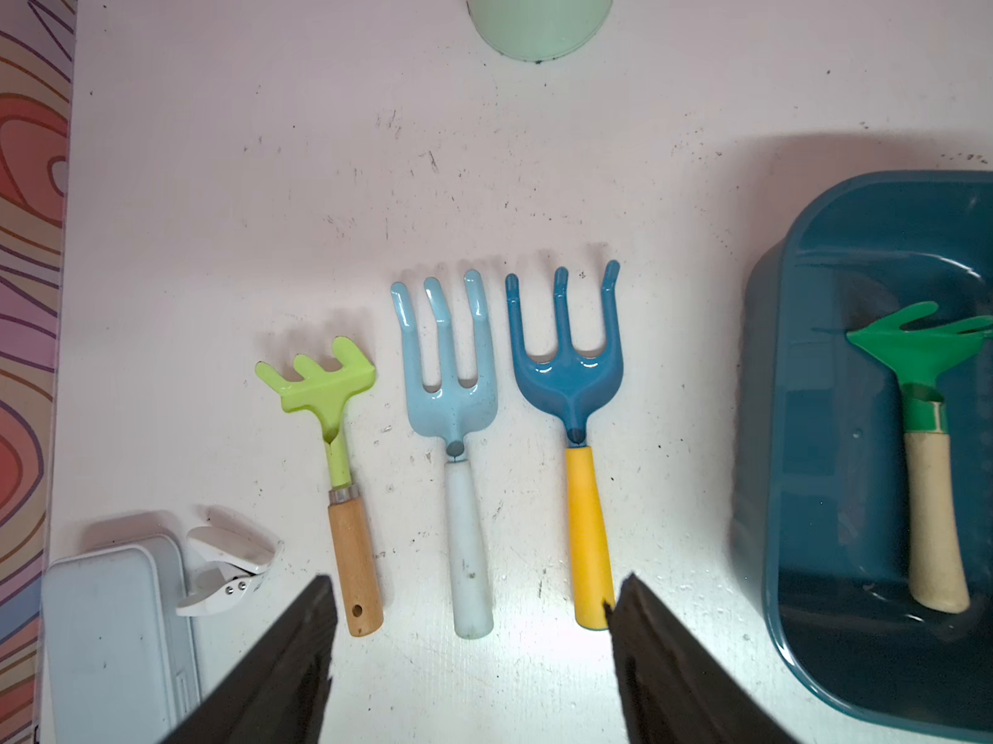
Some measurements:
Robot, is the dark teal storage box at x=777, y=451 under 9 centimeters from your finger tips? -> No
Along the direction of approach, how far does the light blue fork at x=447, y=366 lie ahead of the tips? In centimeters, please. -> 19.4 centimeters
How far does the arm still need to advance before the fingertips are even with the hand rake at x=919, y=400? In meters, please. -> 0.145 meters
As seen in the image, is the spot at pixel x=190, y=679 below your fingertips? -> Yes
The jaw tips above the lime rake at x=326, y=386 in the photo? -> No
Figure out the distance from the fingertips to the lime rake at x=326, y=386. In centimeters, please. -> 22.1 centimeters
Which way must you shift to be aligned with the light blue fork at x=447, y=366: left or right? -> Left
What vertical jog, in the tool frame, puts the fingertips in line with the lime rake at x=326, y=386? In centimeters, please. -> 5.4 centimeters down
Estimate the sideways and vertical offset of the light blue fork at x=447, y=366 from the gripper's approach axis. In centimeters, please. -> 1.6 centimeters left and 4.2 centimeters down
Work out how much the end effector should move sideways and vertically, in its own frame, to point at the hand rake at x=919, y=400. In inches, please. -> 10.3 inches right and 1.5 inches down
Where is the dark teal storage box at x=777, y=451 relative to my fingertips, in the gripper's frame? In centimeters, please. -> 14.8 centimeters right, 3.7 centimeters down and 10.0 centimeters forward
